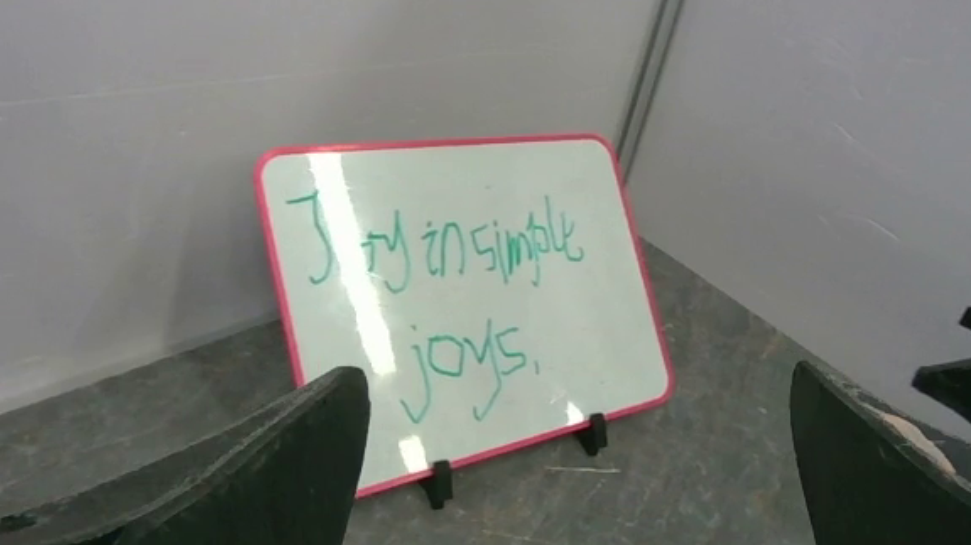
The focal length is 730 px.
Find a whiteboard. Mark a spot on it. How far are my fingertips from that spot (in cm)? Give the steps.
Where the fingertips would meet: pixel (576, 381), depth ≈ 14.9 cm
Whiteboard: pixel (456, 262), depth ≈ 63.4 cm
Ahead = object depth − fingertip depth = 63.4 − 14.9 = 48.5 cm
Right of the fingertips ≈ -11.0 cm
Down from the fingertips ≈ -4.3 cm
Distance = √(ahead² + right² + down²) = √(48.5² + (-11.0)² + (-4.3)²) = 49.9 cm
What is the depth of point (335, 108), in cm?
67.1
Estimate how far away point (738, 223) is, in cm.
95.6
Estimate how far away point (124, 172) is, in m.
0.563
